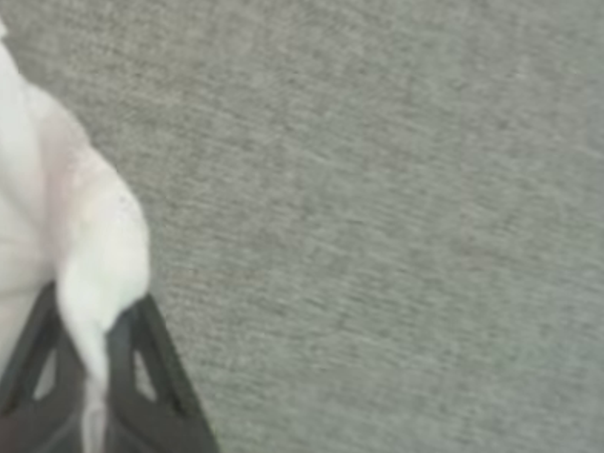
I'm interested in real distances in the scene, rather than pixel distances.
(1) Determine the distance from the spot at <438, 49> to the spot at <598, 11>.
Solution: Around 3.6 centimeters
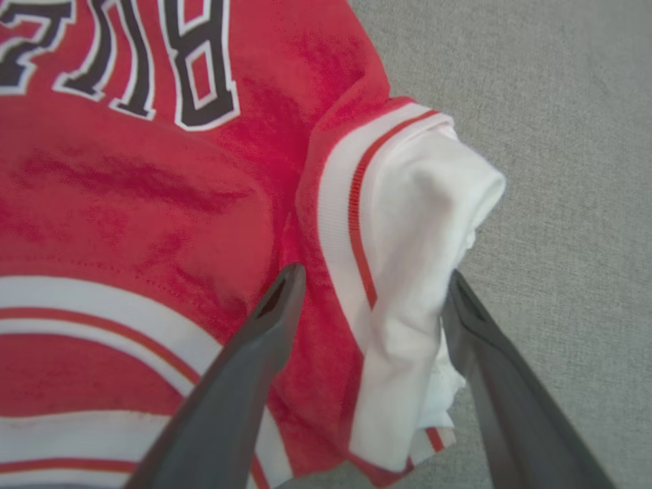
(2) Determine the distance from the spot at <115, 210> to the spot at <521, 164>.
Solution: Around 16.9 centimeters
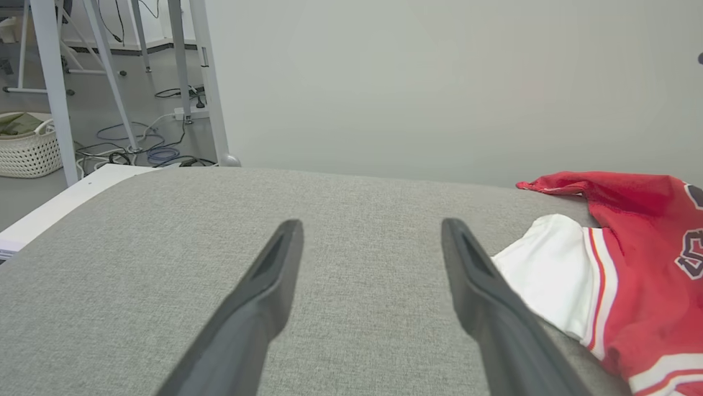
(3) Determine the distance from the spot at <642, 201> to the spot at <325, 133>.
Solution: Around 49.7 centimeters
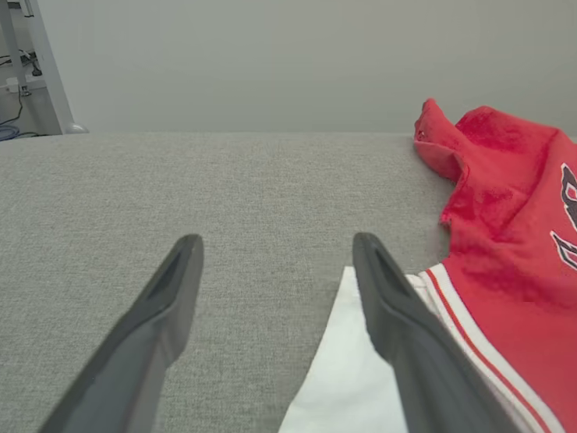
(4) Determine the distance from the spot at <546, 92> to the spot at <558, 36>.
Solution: Around 8.6 centimeters
